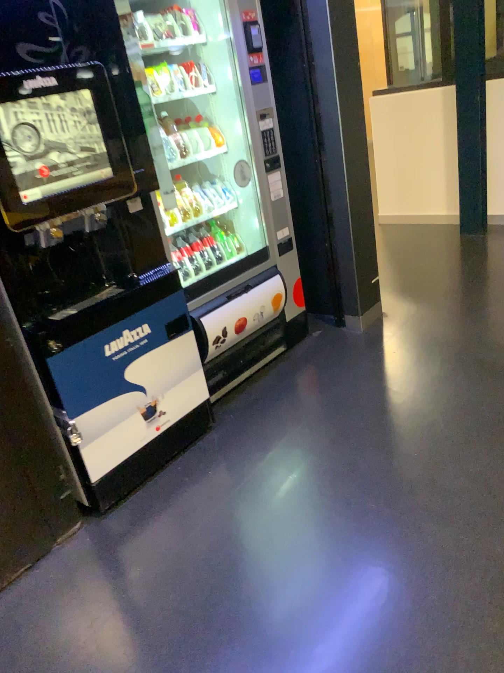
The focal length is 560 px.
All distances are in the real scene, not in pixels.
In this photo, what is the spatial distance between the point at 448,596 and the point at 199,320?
1404 millimetres

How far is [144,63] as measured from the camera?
2324mm

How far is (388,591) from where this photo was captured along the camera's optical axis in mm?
1589

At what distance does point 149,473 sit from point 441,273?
2431mm

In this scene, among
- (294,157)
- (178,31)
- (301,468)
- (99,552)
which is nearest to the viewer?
(99,552)

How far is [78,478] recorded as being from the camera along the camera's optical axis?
2.00 metres

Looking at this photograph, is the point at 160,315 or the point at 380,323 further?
the point at 380,323

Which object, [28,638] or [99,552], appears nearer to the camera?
[28,638]

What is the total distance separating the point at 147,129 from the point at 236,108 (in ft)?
2.44

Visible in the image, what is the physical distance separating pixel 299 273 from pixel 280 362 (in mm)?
514

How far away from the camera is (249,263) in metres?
2.74

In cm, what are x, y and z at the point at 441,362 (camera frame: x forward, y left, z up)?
(266, -91, -16)

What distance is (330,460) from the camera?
7.10 ft

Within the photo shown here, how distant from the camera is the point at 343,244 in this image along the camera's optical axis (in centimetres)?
297

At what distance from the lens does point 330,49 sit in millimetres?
2674

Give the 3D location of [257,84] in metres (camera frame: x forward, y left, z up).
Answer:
(2.64, -0.03, 1.16)

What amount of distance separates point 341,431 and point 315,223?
133cm

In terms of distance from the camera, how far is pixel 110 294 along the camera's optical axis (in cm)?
207

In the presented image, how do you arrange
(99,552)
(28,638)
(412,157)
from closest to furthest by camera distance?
(28,638) → (99,552) → (412,157)

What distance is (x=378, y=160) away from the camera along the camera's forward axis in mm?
4828

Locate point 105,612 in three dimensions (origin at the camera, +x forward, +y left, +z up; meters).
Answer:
(1.70, 0.44, -0.86)

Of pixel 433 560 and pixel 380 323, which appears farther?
pixel 380 323

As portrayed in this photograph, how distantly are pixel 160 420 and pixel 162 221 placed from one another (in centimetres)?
87
